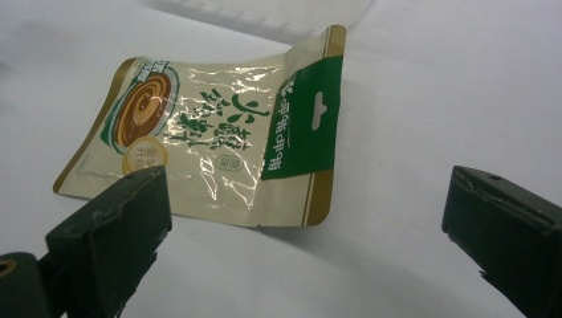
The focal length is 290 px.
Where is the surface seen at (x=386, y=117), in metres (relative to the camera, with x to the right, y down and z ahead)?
(0.067, -0.026, 0.183)

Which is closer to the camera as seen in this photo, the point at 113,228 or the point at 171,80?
the point at 113,228

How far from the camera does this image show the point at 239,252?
149 millimetres

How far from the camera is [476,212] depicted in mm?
76

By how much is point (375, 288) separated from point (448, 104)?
4.90 inches

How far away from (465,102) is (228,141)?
0.15 metres

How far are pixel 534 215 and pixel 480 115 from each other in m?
0.14

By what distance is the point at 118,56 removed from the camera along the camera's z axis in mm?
257

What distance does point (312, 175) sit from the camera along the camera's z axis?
0.460 ft

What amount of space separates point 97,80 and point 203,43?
0.10 meters

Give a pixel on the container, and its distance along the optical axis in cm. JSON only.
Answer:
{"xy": [265, 15], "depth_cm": 26.0}

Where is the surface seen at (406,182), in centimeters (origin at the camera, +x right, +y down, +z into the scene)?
(6.9, 1.3, 15.8)

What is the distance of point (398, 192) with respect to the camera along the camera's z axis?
156 millimetres

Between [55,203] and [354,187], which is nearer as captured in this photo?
[354,187]

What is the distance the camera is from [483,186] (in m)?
0.08

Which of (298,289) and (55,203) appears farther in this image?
(55,203)

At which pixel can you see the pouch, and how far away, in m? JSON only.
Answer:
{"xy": [214, 139], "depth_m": 0.179}

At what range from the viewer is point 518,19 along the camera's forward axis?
0.714ft

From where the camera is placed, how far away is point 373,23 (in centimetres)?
23.6
